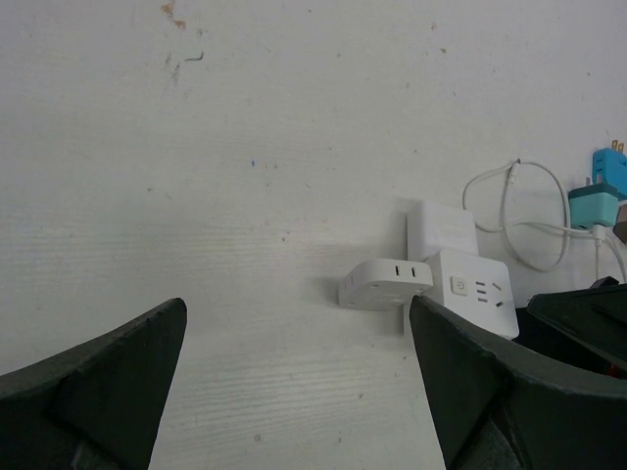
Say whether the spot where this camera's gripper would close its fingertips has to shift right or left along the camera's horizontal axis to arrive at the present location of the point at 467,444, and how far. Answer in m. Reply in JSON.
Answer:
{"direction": "right", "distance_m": 0.045}

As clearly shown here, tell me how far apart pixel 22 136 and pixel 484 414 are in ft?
0.950

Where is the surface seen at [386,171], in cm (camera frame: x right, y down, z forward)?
(6.0, -6.0, 34.4)

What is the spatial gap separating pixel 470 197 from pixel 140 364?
348 millimetres

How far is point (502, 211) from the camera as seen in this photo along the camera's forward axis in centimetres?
39.6

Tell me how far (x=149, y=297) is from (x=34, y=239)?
0.076m

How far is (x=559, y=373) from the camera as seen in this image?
2.93 inches

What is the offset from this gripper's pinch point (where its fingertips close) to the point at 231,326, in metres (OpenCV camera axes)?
(-0.054, 0.038, 0.123)

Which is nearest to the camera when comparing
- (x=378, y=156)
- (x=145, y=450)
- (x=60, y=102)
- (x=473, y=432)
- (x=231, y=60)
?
(x=473, y=432)

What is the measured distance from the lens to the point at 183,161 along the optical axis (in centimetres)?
27.4

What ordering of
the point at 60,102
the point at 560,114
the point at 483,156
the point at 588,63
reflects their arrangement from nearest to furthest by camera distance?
the point at 60,102 < the point at 483,156 < the point at 560,114 < the point at 588,63

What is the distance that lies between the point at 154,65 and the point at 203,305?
178mm

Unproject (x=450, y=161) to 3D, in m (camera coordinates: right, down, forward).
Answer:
(0.129, -0.076, 0.377)

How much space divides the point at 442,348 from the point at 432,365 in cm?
1.2

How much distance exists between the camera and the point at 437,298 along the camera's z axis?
0.862 ft

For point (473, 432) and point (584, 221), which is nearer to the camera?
point (473, 432)

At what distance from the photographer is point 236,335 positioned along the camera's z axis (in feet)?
0.890

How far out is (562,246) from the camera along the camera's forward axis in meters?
0.426

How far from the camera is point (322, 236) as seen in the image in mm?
309

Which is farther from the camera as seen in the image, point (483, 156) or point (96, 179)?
point (483, 156)

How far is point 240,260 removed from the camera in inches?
11.03

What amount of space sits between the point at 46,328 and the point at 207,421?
116 millimetres

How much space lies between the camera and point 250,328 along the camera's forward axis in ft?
0.905

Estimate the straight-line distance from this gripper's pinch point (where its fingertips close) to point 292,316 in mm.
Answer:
146

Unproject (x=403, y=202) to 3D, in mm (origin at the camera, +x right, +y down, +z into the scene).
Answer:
(76, -33, 347)

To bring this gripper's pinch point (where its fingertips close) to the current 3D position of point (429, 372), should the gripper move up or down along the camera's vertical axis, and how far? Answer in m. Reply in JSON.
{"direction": "down", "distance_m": 0.019}
